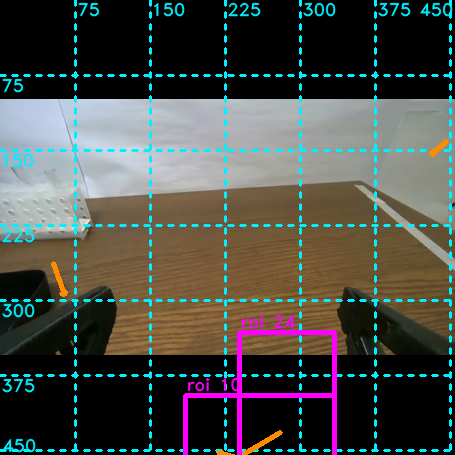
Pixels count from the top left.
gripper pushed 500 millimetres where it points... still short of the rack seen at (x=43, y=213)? No.
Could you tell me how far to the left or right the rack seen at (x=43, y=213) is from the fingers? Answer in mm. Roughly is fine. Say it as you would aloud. Three hundred thirty-nine millimetres to the left.
